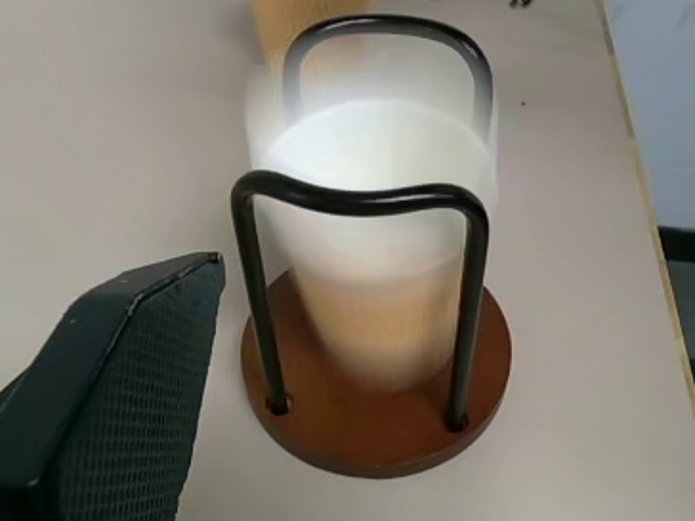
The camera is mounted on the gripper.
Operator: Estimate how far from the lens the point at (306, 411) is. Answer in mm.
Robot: 269 mm.
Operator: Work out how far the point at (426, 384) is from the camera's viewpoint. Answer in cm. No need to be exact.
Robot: 27 cm.
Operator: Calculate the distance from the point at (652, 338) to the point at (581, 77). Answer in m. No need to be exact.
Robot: 0.17 m.
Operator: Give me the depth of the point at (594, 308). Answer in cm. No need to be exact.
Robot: 31 cm.
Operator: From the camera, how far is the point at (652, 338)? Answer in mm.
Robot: 294 mm.
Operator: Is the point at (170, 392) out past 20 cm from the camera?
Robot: No.
